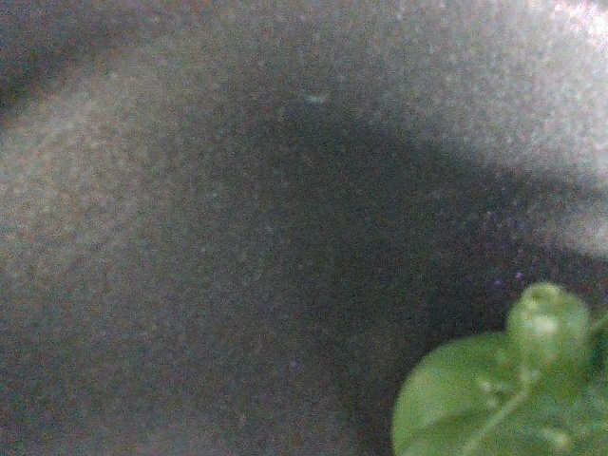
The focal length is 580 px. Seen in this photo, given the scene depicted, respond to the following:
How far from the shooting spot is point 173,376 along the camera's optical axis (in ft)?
0.287

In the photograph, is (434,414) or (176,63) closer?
(434,414)

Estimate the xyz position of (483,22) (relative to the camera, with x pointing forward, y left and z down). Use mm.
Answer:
(85, -26, -30)

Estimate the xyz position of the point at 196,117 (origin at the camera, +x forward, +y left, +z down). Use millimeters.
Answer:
(86, 16, -17)

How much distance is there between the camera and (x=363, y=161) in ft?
0.283

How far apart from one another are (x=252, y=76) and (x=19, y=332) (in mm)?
52

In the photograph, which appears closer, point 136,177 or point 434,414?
point 434,414

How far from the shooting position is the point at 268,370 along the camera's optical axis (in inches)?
3.44

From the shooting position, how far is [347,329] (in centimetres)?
8.7

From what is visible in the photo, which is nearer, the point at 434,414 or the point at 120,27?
the point at 434,414

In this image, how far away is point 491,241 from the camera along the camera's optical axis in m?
0.086

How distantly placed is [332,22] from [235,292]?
4.2cm

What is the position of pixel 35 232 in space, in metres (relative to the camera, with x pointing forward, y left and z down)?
(0.087, 0.040, 0.001)

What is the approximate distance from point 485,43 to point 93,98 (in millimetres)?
58

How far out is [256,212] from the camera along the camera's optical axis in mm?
87

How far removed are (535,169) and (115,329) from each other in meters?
0.067

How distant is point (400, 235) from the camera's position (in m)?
0.086

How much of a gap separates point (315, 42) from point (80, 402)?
0.064 metres

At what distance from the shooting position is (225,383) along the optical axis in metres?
0.087

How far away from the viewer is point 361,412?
0.087 metres
